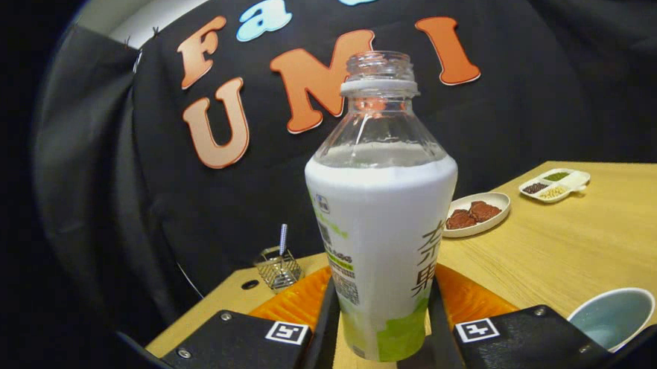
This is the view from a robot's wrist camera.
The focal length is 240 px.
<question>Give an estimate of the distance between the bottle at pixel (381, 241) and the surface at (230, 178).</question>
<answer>approximately 73.1 cm</answer>
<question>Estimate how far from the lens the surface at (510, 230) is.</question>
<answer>approximately 32.1 cm</answer>
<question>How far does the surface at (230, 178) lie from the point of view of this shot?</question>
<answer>approximately 73.1 cm</answer>
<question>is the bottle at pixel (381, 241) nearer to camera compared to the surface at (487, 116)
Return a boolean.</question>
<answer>true</answer>
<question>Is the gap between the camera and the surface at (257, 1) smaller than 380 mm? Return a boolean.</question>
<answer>false</answer>
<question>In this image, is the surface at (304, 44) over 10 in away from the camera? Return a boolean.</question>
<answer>true</answer>
